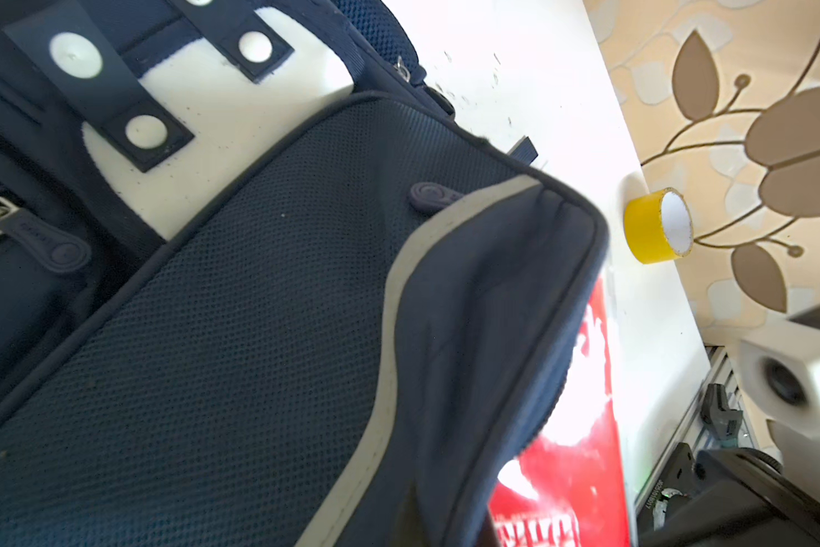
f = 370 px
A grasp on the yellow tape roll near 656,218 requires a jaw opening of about 93 millimetres.
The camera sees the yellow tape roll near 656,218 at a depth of 474 millimetres.
